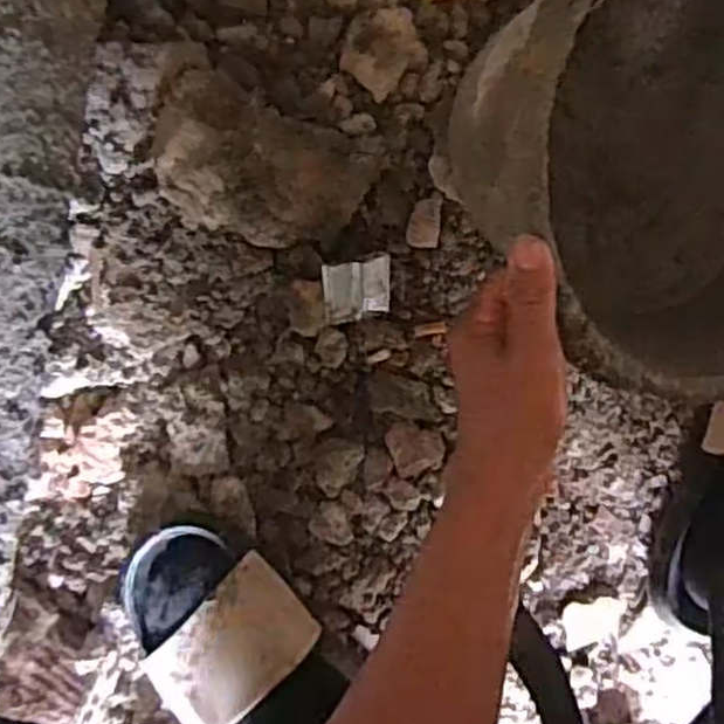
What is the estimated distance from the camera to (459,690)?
0.351m

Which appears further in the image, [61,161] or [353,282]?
[353,282]

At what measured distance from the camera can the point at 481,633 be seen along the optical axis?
35.9 centimetres

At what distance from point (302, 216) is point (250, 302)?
7.4 centimetres

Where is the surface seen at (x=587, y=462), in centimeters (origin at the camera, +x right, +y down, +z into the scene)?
(18.3, 7.5, 64.5)

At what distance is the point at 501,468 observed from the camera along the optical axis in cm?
36.8

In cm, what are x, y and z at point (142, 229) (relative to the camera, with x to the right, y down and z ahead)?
(-15.3, -9.8, 56.4)

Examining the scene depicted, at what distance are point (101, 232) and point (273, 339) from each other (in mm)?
143

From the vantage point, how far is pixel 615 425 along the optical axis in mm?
639

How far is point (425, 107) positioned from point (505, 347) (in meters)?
0.261

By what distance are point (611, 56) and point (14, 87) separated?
1.187 feet

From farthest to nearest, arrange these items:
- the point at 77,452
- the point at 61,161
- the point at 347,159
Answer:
the point at 77,452, the point at 347,159, the point at 61,161

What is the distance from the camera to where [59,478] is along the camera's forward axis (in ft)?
2.058

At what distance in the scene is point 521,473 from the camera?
1.206ft

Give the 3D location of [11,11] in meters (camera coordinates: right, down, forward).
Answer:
(-0.210, -0.213, 0.461)

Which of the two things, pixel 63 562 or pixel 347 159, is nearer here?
pixel 347 159

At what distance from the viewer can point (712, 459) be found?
625mm

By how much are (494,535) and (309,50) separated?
14.43 inches

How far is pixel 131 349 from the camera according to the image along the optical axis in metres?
0.585

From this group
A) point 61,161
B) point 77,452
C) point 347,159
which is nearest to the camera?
point 61,161

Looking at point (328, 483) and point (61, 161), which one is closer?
point (61, 161)

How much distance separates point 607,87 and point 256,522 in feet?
1.311

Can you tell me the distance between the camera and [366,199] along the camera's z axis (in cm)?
57.6
